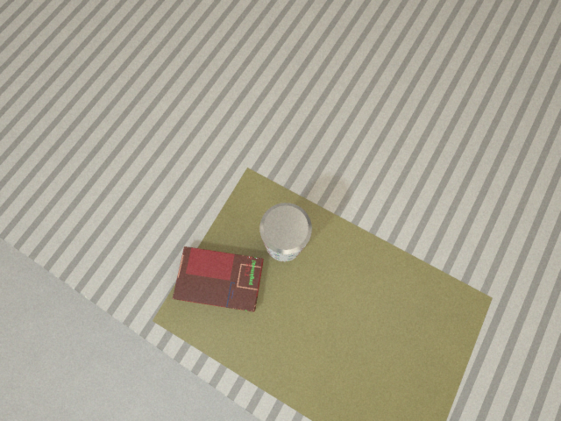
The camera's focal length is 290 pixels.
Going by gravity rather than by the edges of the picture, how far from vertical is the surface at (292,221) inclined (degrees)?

90

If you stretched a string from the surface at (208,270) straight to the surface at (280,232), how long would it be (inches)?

6

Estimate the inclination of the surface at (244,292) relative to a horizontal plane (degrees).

0

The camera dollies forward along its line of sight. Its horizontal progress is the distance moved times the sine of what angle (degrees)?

13

